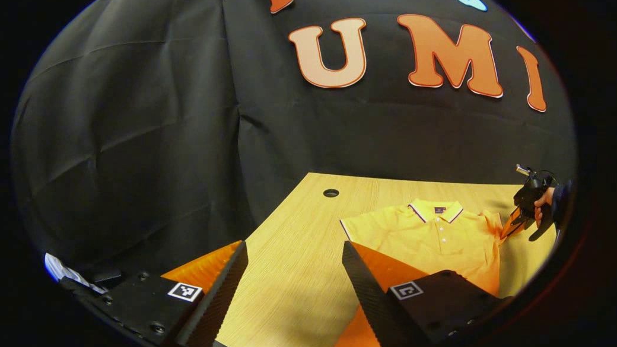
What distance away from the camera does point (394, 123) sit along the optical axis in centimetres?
63.3

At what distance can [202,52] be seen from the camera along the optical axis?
0.594 metres

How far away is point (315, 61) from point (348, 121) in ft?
0.992

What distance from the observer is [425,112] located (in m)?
0.559

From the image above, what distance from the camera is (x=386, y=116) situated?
633 mm

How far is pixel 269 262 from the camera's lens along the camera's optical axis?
423 millimetres

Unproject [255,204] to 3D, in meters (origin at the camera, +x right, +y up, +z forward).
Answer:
(-0.273, -0.187, 0.958)

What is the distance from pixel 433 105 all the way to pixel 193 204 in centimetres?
104.8

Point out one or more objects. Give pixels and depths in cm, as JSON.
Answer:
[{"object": "worktop", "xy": [293, 230], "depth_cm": 54.0}, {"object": "orange polo shirt", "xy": [435, 236], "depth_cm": 40.8}]

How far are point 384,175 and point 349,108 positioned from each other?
345 millimetres

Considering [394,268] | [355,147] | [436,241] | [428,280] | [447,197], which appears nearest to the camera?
[428,280]

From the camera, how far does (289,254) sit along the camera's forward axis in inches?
17.69

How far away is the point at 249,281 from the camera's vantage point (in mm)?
364

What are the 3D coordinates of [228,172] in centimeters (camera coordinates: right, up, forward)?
(-37.1, 0.0, 82.2)

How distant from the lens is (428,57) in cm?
43.2

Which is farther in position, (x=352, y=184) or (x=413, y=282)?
(x=352, y=184)

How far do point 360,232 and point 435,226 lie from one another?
23.1 centimetres

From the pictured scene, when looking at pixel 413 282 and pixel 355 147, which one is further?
pixel 355 147
